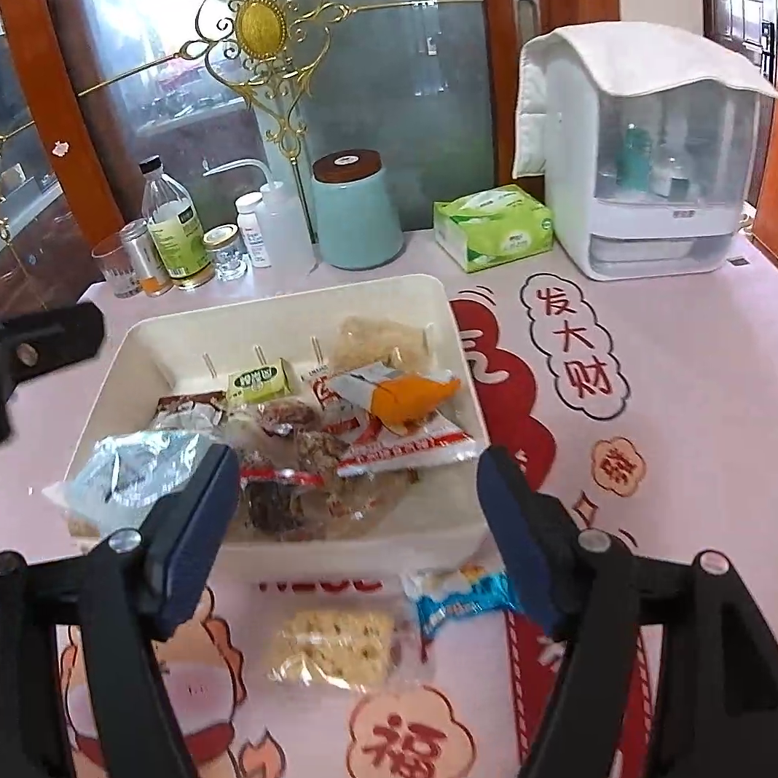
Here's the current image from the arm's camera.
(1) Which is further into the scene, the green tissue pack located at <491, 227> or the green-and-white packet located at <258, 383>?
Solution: The green tissue pack
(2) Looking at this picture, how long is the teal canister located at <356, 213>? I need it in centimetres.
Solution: Roughly 16 centimetres
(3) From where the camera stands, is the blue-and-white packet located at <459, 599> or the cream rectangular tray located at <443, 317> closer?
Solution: The blue-and-white packet
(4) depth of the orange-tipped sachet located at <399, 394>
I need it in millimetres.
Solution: Roughly 291 millimetres
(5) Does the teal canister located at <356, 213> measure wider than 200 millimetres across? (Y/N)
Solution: N
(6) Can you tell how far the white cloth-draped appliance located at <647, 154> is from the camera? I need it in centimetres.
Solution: Roughly 38 centimetres
